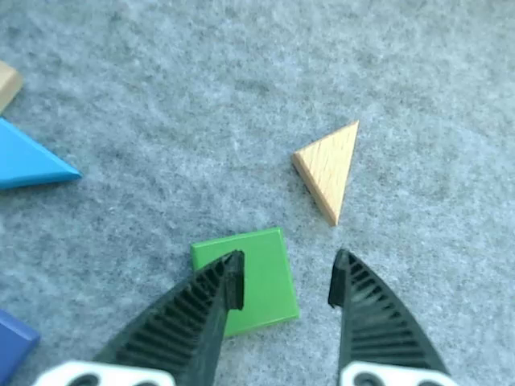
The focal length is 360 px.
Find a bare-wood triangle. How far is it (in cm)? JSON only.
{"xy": [330, 168], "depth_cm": 15.1}
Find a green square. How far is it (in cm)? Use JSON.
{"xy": [250, 281], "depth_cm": 13.6}
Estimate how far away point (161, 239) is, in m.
0.140
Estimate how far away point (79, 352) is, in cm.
12.6
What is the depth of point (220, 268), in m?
0.115
